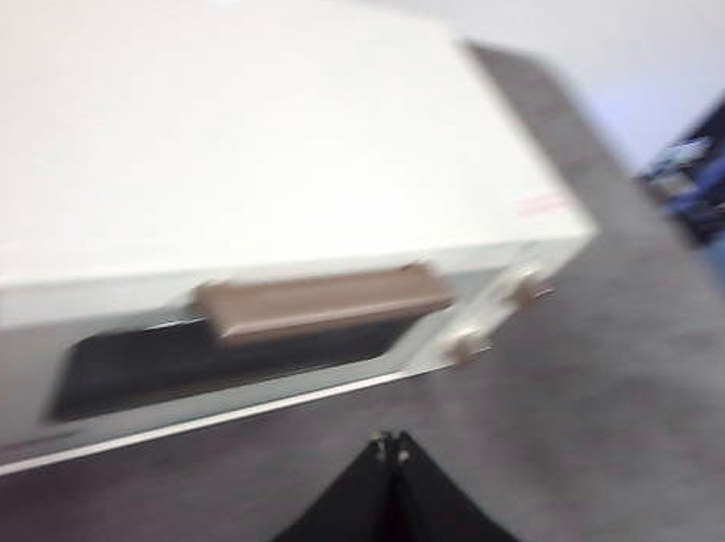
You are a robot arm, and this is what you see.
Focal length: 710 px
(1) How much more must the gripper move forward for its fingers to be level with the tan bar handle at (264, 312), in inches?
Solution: 6.8
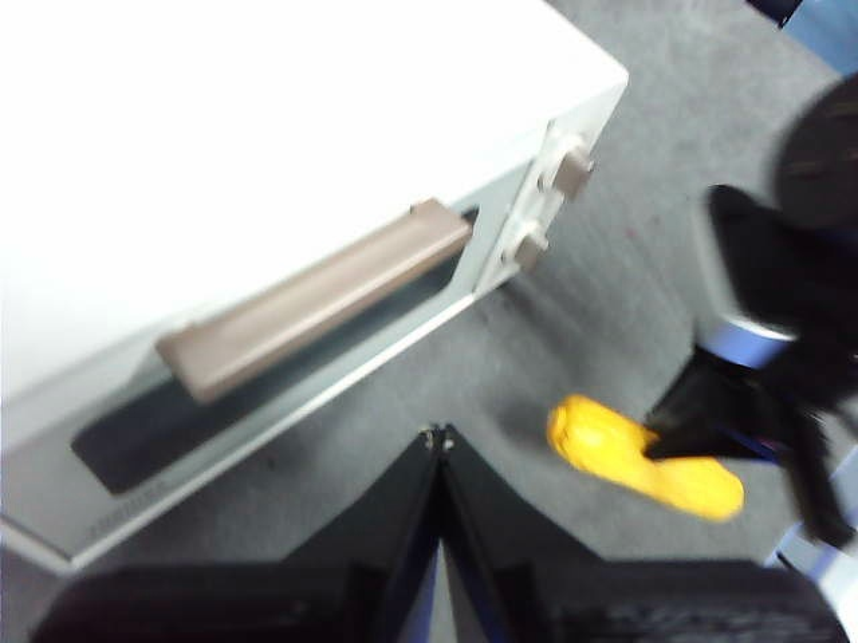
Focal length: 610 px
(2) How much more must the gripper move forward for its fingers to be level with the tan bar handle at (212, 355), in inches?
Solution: 3.7
